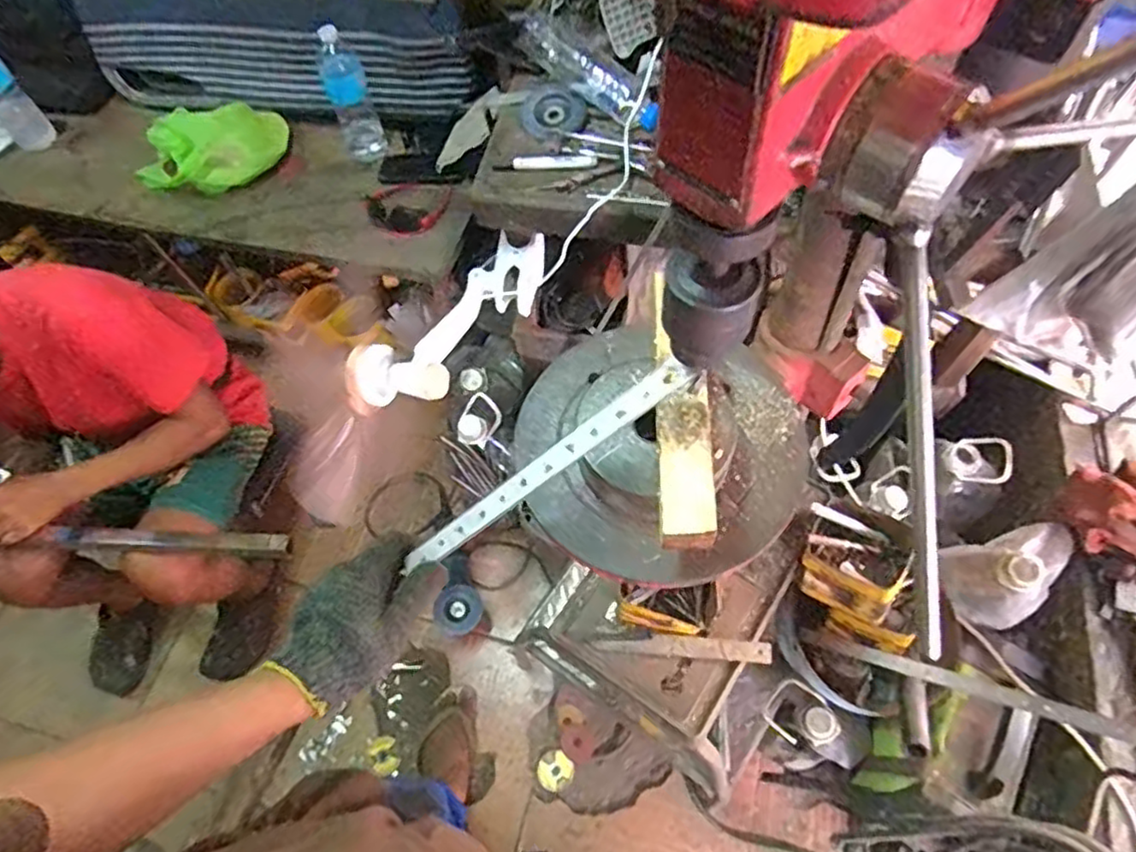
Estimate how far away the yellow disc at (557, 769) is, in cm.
128.7
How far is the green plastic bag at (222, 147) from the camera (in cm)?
134.9
